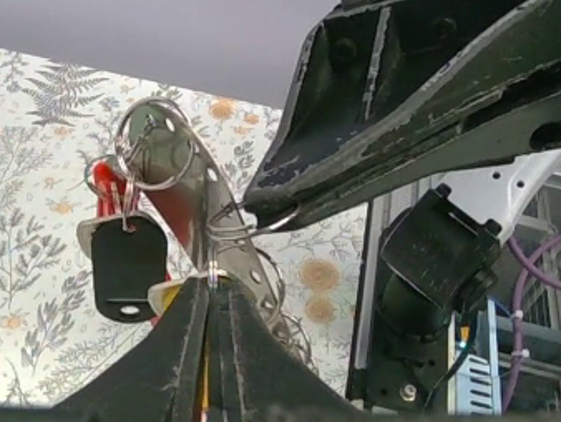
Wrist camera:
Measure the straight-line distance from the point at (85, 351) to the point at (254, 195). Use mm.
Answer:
The distance is about 440 mm.
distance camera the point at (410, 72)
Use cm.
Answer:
Roughly 18.7 cm from the viewpoint.
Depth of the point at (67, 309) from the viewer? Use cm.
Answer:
Around 57.0 cm.
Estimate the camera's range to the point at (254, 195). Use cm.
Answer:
That's 15.6 cm.
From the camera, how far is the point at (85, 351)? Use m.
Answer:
The point at (85, 351) sits about 0.546 m away.
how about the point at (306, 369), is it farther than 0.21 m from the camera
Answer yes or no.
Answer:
no
